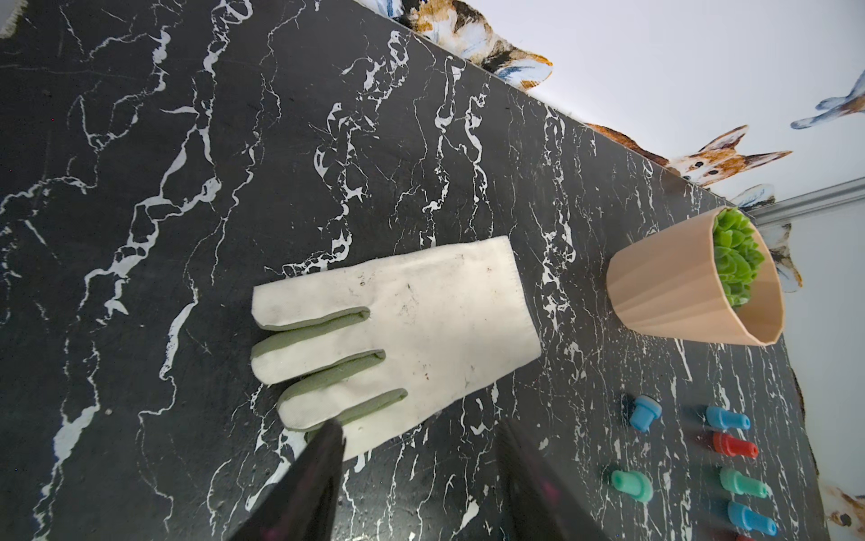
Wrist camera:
<question>Which of the glove or the blue cap at pixel (647, 408) would a right-to-left scan of the image pass over second?
Options: the blue cap | the glove</question>
<answer>the glove</answer>
<question>In which direction, leftward or rightward from the camera, would a sideways sweep of the glove bring it into contact with the blue cap at pixel (647, 408)?
Options: rightward | leftward</question>
<answer>rightward</answer>
